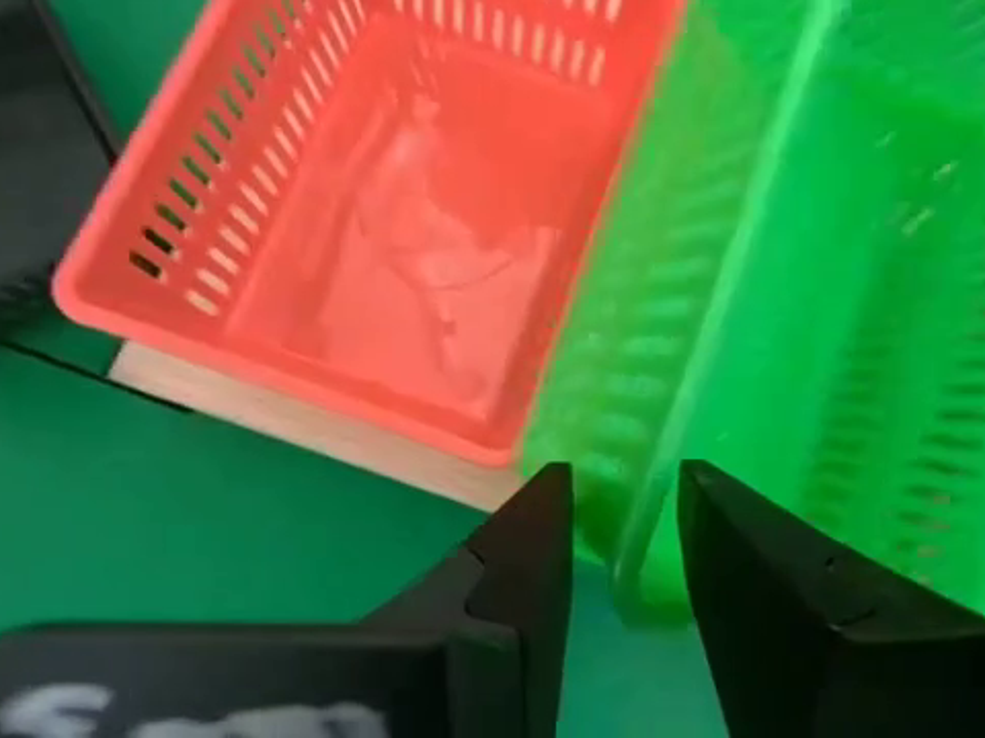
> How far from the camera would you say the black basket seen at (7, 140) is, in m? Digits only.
0.246
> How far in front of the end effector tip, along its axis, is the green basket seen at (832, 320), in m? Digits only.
0.107
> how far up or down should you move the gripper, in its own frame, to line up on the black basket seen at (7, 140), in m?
0.051 up
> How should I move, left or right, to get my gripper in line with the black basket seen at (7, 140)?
left
